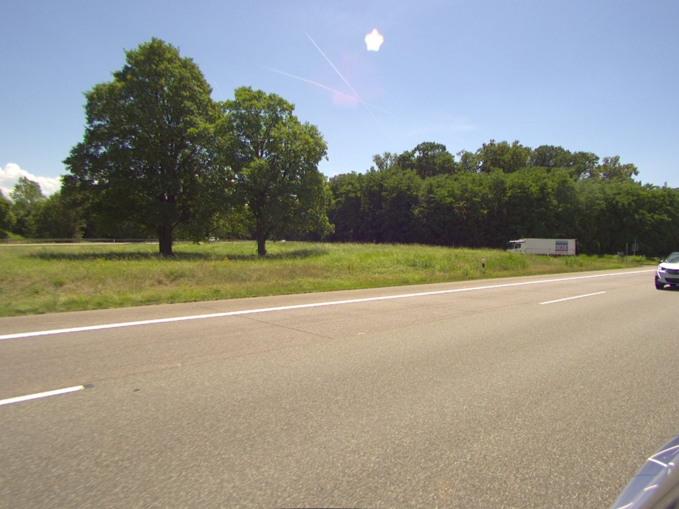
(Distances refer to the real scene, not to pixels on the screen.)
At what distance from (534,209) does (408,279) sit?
224 feet

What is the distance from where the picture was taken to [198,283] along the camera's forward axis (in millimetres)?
16234

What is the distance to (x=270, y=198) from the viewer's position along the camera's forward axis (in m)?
30.5

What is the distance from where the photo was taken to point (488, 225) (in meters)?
78.7

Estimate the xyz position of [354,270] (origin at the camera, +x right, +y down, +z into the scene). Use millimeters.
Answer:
(838, 854, 23355)

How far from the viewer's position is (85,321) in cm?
862

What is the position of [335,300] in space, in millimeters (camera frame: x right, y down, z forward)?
(-123, 1356, 12876)

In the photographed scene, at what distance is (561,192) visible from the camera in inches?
3205

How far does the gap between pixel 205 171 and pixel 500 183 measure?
6252 centimetres

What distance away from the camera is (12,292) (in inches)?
464

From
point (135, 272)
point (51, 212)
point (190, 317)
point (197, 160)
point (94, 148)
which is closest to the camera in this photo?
point (190, 317)

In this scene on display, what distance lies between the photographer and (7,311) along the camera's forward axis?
9.39 m

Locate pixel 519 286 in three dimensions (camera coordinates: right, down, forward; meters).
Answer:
(7.49, 1.26, 17.89)

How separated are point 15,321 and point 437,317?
887cm

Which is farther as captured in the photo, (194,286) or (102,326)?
(194,286)

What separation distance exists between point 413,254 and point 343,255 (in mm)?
5053

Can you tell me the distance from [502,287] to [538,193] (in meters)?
67.2

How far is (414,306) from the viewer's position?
36.5 ft

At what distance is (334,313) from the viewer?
9810mm

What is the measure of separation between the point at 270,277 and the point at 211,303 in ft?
24.4

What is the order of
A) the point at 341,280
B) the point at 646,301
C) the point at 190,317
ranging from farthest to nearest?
1. the point at 341,280
2. the point at 646,301
3. the point at 190,317

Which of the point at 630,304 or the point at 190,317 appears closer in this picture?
the point at 190,317

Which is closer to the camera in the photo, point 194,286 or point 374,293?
point 194,286
